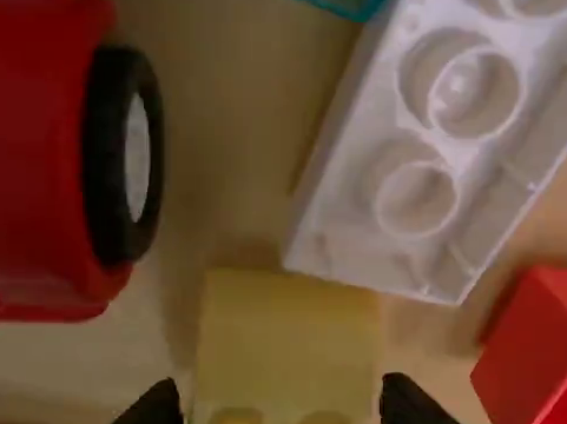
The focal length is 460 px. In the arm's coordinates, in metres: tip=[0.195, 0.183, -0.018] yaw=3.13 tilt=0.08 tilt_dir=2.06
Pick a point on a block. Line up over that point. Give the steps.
Block: pixel (289, 349)
Spot straight below the gripper: (283, 401)
Gap right in the image ≈ 0.001 m
Gap up in the image ≈ 0.022 m
Image right, in the arm's axes = (cos(yaw), sin(yaw)) = (cos(3.13), sin(3.13)) = (-1.000, 0.012)
Image up, in the arm's axes = (-sin(yaw), cos(yaw)) = (-0.012, -1.000)
Move = gap right × image right + gap up × image up = 0.001 × (-1.000, 0.012) + 0.022 × (-0.012, -1.000) = (-0.001, -0.022) m
Goal = tip + move = (0.195, 0.183) + (-0.001, -0.022) = (0.194, 0.161) m
Length of the move = √((-0.001)² + (-0.022)²) = 0.022 m
Lined up before moving (within 0.02 m)? 0.022 ≥ 0.02, so no
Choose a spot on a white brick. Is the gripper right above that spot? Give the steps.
White brick: pixel (354, 231)
Spot straight below the gripper: (283, 401)
Gap right in the image ≈ 0.012 m
Gap up in the image ≈ 0.041 m
Image right, in the arm's axes = (cos(yaw), sin(yaw)) = (cos(3.13), sin(3.13)) = (-1.000, 0.012)
Image up, in the arm's axes = (-sin(yaw), cos(yaw)) = (-0.012, -1.000)
Move = gap right × image right + gap up × image up = 0.012 × (-1.000, 0.012) + 0.041 × (-0.012, -1.000) = (-0.012, -0.041) m
Goal = tip + move = (0.195, 0.183) + (-0.012, -0.041) = (0.183, 0.142) m
Length of the move = √((-0.012)² + (-0.041)²) = 0.043 m
Lined up (within 0.02 m)? 0.043 ≥ 0.02, so no
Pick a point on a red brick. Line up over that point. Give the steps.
Red brick: pixel (531, 349)
Spot straight below the gripper: (283, 401)
Gap right in the image ≈ 0.047 m
Gap up in the image ≈ 0.016 m
Image right, in the arm's axes = (cos(yaw), sin(yaw)) = (cos(3.13), sin(3.13)) = (-1.000, 0.012)
Image up, in the arm's axes = (-sin(yaw), cos(yaw)) = (-0.012, -1.000)
Move = gap right × image right + gap up × image up = 0.047 × (-1.000, 0.012) + 0.016 × (-0.012, -1.000) = (-0.047, -0.015) m
Goal = tip + move = (0.195, 0.183) + (-0.047, -0.015) = (0.148, 0.168) m
Length of the move = √((-0.047)² + (-0.015)²) = 0.049 m
Lined up before moving (within 0.02 m)? 0.049 ≥ 0.02, so no
